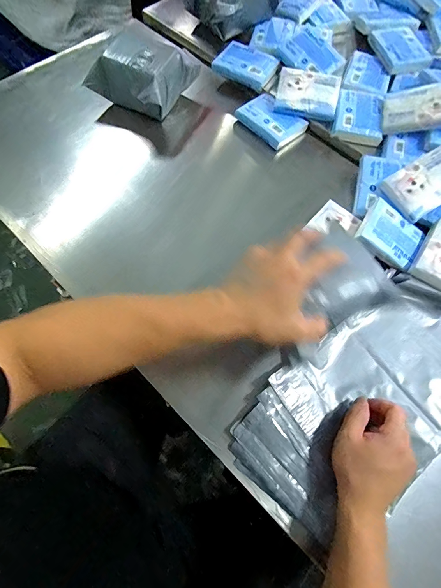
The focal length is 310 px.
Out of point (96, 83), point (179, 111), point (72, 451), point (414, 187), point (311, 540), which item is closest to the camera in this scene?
point (311, 540)

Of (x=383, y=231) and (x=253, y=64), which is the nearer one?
(x=383, y=231)

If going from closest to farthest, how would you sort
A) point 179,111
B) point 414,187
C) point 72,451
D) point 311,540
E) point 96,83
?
point 311,540 < point 72,451 < point 414,187 < point 96,83 < point 179,111

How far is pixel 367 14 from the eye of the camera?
2.289ft

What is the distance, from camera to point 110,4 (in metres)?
1.33

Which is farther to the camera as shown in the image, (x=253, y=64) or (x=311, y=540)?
(x=253, y=64)

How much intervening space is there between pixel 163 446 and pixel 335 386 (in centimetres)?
28.4

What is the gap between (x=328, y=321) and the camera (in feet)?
1.13

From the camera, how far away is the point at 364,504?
317 millimetres

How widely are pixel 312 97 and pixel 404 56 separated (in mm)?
218

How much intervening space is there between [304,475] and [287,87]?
0.65m

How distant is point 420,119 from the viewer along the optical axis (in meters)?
0.53

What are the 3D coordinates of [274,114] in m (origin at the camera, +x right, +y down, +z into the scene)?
(0.104, -0.343, 0.587)

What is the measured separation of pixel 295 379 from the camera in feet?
1.35

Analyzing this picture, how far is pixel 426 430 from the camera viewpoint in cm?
39.1

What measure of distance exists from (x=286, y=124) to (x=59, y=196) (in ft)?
1.80

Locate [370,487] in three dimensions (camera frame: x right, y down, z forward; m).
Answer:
(0.156, 0.202, 0.320)

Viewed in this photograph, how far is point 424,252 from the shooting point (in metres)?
0.46

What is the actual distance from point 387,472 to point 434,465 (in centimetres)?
25.2

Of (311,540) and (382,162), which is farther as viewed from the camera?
(382,162)

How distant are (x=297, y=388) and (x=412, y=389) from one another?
0.16 meters

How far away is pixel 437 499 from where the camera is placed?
467 mm

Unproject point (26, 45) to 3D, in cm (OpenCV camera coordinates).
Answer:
(-104.4, -133.9, 165.9)
